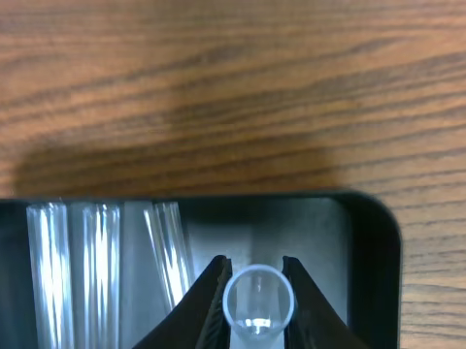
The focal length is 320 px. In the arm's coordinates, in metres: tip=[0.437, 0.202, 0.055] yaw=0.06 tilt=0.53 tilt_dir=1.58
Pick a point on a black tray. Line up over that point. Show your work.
Black tray: pixel (375, 241)
Spot straight below the gripper: (264, 224)
Offset right in the picture ≈ 0.052 m
Offset up in the picture ≈ -0.005 m
Picture right, in the arm's axes = (cos(yaw), sin(yaw)) = (cos(0.06), sin(0.06)) = (0.998, 0.060)
Picture up, in the arm's axes = (-sin(yaw), cos(yaw)) = (-0.060, 0.998)
Move = offset right · picture right + offset up · picture up = 0.052 · (0.998, 0.060) + (-0.005) · (-0.060, 0.998) = (0.052, -0.002) m
Target = tip + move = (0.437, 0.202) + (0.052, -0.002) = (0.489, 0.200) m
Distance to move = √(0.052² + (-0.002)²) = 0.052 m
Lined up already (within 0.02 m)? 0.052 ≥ 0.02, so no
